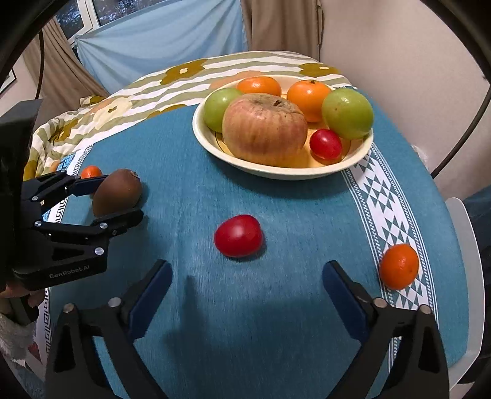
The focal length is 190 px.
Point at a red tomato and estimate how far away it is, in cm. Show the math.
Position in the image: (237, 237)
Edge pixels: (215, 244), (261, 229)
Size in pixels = √((261 − 215)² + (244 − 229)²) = 48 px
Physical size ≈ 3.5 cm
Depth = focal length × physical size ÷ size in pixels = 190 × 3.5 ÷ 48 = 13.9 cm
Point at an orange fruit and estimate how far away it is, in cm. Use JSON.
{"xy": [399, 263], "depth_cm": 9.8}
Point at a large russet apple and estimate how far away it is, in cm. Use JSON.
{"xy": [264, 128], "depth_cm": 12.0}
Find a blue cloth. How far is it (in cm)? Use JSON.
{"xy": [256, 327], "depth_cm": 11.6}
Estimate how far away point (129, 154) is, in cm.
22.5
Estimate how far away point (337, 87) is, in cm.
54.1
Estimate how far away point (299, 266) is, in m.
0.135
